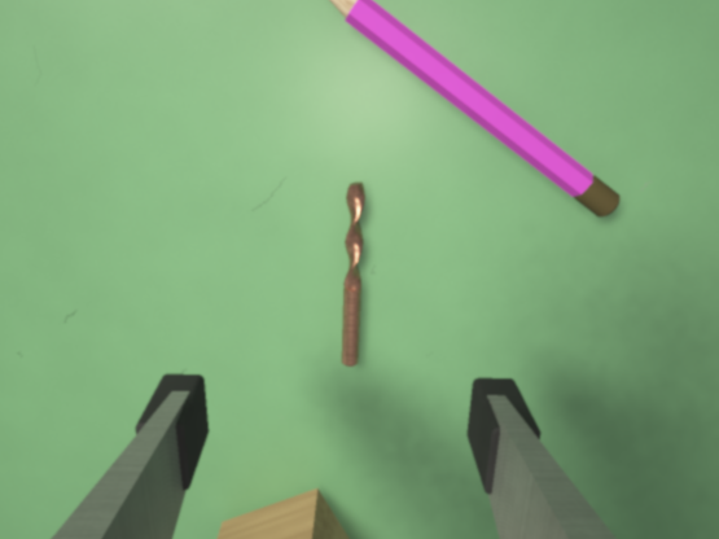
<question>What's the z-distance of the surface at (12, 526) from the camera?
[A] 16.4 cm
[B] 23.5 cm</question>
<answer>[B] 23.5 cm</answer>
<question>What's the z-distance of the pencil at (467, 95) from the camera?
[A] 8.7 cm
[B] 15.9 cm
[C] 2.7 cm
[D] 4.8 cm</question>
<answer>[B] 15.9 cm</answer>
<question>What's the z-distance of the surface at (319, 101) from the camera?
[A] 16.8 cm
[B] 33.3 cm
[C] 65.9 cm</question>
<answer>[A] 16.8 cm</answer>
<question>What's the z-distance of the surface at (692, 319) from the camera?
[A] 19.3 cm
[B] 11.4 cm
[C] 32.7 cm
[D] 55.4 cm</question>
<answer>[A] 19.3 cm</answer>
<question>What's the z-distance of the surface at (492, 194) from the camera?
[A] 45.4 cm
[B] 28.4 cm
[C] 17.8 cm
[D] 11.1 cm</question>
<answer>[C] 17.8 cm</answer>
